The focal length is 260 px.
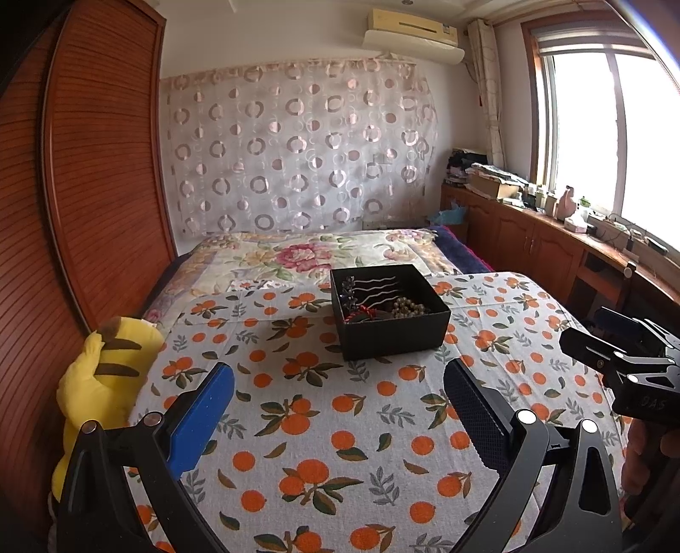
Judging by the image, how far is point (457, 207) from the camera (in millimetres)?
1910

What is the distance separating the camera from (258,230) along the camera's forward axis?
2118 millimetres

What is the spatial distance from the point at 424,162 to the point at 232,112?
5.454 ft

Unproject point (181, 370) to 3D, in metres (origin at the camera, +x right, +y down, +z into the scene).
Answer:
(-0.198, 0.101, 0.273)

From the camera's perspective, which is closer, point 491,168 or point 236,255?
point 236,255

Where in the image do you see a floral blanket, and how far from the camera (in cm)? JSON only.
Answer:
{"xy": [306, 255], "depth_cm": 122.9}

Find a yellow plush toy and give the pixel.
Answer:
(100, 383)

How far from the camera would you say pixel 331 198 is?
209.2 cm

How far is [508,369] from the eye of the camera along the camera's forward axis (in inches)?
10.46

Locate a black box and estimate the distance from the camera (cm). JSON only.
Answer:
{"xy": [393, 329], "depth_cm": 27.9}

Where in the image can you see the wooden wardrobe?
[85,191]

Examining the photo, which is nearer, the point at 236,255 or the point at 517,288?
the point at 517,288

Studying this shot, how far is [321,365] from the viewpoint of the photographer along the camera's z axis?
29.3 cm

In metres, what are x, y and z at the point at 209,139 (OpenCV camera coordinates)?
(-1.040, -1.202, 1.654)

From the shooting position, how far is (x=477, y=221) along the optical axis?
5.732 feet

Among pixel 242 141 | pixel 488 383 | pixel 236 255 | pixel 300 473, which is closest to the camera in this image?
pixel 300 473

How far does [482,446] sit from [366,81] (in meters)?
2.32

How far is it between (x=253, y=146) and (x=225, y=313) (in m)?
1.87

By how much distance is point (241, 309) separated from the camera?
0.39 metres

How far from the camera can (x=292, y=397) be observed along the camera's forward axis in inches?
9.92

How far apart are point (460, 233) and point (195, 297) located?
1.86m
